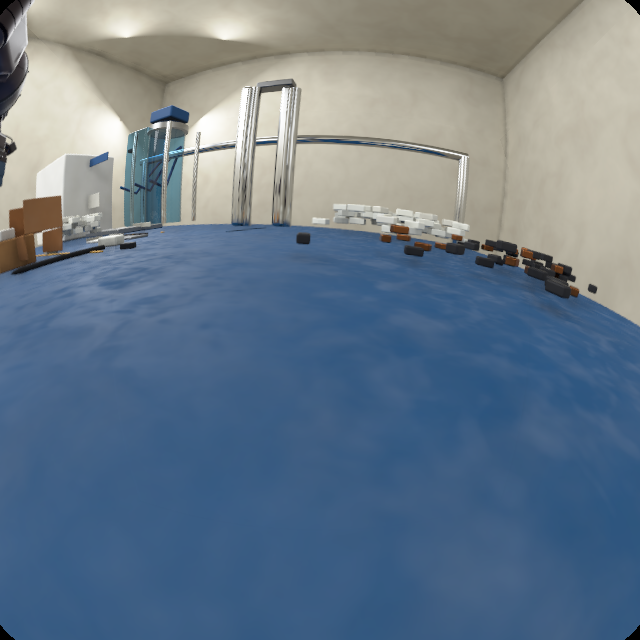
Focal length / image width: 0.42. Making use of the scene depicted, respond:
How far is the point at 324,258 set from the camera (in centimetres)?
35.6

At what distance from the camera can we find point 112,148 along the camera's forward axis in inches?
79.65

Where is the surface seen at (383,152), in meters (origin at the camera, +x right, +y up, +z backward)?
(0.671, 1.769, -2.379)

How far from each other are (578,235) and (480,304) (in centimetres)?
196.9

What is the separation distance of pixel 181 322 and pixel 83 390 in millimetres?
68

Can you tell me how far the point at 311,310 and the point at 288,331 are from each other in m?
0.03

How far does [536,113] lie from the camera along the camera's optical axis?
1.32 meters

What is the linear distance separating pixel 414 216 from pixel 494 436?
3.741ft

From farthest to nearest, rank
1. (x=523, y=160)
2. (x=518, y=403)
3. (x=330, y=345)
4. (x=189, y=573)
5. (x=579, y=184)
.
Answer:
(x=523, y=160)
(x=579, y=184)
(x=330, y=345)
(x=518, y=403)
(x=189, y=573)

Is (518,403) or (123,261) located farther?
(123,261)

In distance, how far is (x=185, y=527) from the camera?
0.123 feet

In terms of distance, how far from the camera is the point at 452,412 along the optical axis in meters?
0.08

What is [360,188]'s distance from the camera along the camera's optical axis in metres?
2.57

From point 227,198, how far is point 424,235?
2322 millimetres

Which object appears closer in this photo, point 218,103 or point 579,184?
point 579,184

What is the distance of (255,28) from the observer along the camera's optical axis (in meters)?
1.48

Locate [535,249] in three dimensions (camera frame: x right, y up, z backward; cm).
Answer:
(186.9, 61.1, -172.5)

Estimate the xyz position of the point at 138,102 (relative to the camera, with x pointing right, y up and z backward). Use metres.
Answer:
(-2.370, 2.840, -2.060)

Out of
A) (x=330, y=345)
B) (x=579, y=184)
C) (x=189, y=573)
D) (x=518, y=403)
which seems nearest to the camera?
(x=189, y=573)

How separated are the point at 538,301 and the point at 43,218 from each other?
0.89m

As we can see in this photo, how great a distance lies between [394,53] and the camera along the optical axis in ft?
6.07

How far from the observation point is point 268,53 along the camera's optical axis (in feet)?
6.58

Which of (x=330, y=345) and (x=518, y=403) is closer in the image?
(x=518, y=403)
